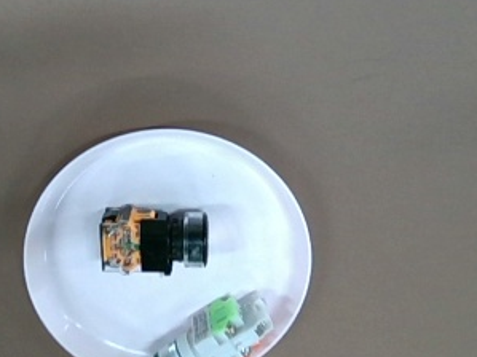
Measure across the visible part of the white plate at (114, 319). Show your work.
Actual span ≈ 18.4 cm
Edges: (24, 258), (310, 258)
Apparent span = 310 - 24 = 286 px
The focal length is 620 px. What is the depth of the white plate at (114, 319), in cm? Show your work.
Distance from the camera = focal length × actual span / apparent span = 620 × 18.4 / 286 = 39.9 cm
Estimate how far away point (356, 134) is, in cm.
38.8
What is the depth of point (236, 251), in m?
0.410
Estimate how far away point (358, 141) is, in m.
0.389
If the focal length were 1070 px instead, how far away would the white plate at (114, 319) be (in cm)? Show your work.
Distance from the camera = focal length × actual span / apparent span = 1070 × 18.4 / 286 = 68.8 cm
